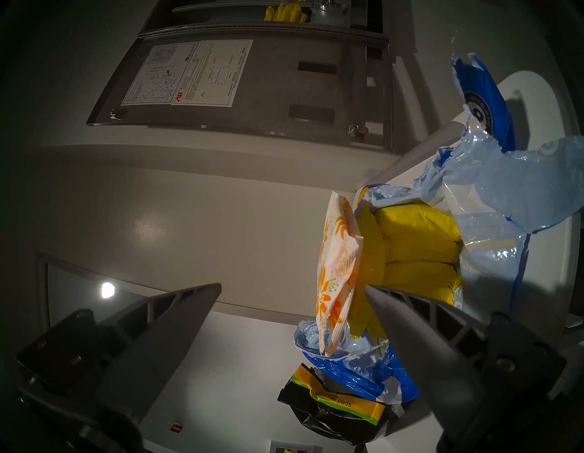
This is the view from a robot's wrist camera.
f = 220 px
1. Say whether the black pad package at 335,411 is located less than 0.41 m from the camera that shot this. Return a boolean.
True
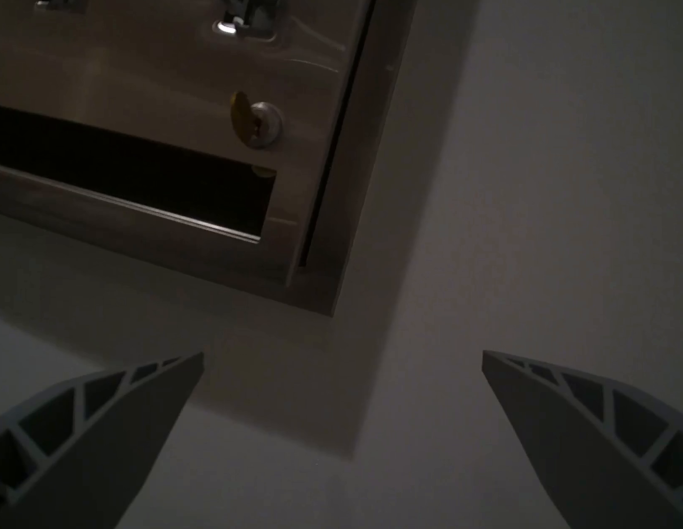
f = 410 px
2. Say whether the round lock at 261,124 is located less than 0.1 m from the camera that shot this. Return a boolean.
False
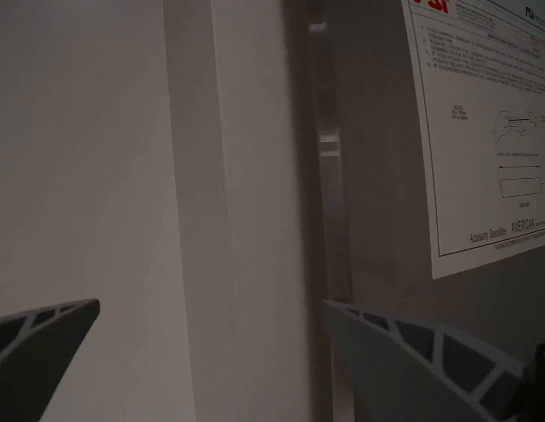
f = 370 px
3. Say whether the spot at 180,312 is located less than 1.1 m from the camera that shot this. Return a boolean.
True
